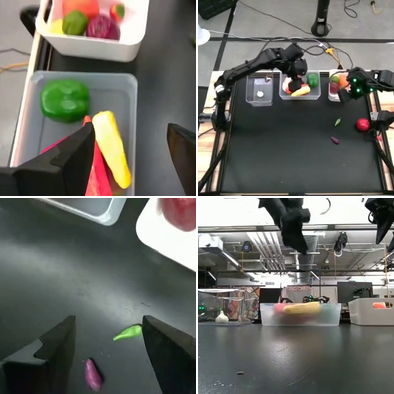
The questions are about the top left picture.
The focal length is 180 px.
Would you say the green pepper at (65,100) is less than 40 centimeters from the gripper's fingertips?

yes

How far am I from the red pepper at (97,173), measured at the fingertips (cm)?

18.2 centimeters

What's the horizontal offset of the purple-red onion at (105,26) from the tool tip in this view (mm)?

29 millimeters left

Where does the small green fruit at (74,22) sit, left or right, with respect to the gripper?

left

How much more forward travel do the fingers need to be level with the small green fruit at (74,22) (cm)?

23.6 centimeters

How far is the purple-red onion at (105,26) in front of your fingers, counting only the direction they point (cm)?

23.2 centimeters

